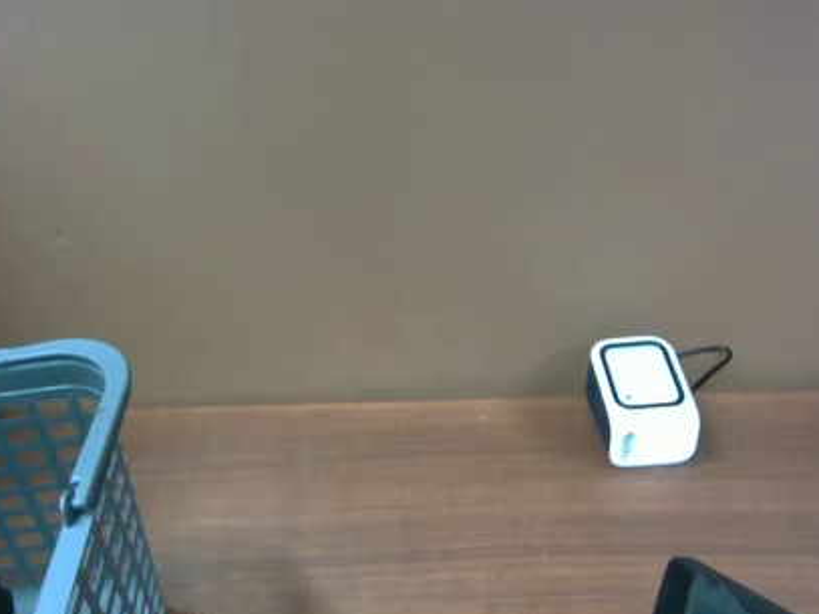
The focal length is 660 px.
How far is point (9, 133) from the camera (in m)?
0.671
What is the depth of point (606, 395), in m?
0.680
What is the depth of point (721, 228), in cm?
66.2
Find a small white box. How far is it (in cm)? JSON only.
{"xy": [640, 391], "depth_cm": 67.5}
